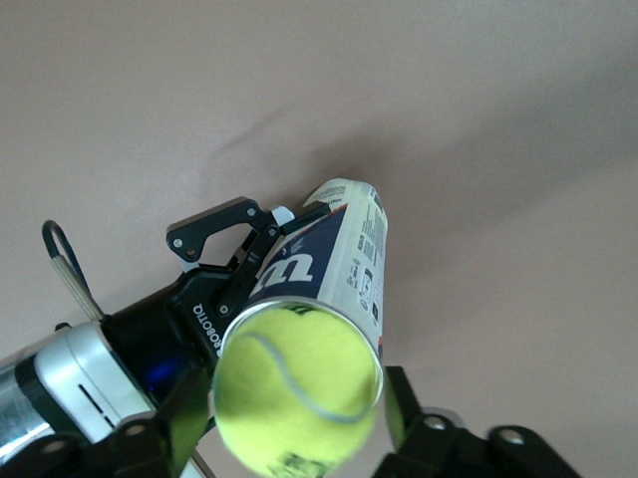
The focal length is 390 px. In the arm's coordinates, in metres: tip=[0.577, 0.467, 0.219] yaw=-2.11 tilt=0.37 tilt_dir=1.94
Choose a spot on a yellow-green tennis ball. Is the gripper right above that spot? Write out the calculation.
Yellow-green tennis ball: at (295, 388)
Going straight down, the gripper lands at: (295, 380)
Gap right in the image ≈ 0.006 m
Gap up in the image ≈ 0.014 m (as if seen from straight overhead; perspective puts the point's pixel below the landing spot)
Image right, in the arm's axes = (cos(yaw), sin(yaw)) = (cos(-2.11), sin(-2.11)) = (-0.513, -0.858)
Image up, in the arm's axes = (-sin(yaw), cos(yaw)) = (0.858, -0.513)
Move = gap right * image right + gap up * image up = 0.006 * (-0.513, -0.858) + 0.014 * (0.858, -0.513) = (0.009, -0.012) m
New position = tip + move = (0.577, 0.467) + (0.009, -0.012) = (0.586, 0.455) m
Length of the move = sqrt(0.009^2 + (-0.012)^2) = 0.015 m
Lined up (within 0.02 m)? 0.015 < 0.02, so yes
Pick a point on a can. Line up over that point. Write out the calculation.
Can: at (326, 268)
Going straight down, the gripper lands at: (295, 380)
Gap right in the image ≈ 0.005 m
Gap up in the image ≈ 0.034 m
Image right, in the arm's axes = (cos(yaw), sin(yaw)) = (cos(-2.11), sin(-2.11)) = (-0.513, -0.858)
Image up, in the arm's axes = (-sin(yaw), cos(yaw)) = (0.858, -0.513)
Move = gap right * image right + gap up * image up = 0.005 * (-0.513, -0.858) + 0.034 * (0.858, -0.513) = (0.027, -0.022) m
New position = tip + move = (0.577, 0.467) + (0.027, -0.022) = (0.604, 0.445) m
Length of the move = sqrt(0.027^2 + (-0.022)^2) = 0.035 m
Lined up to begin with (within 0.02 m)? 0.035 >= 0.02, so no
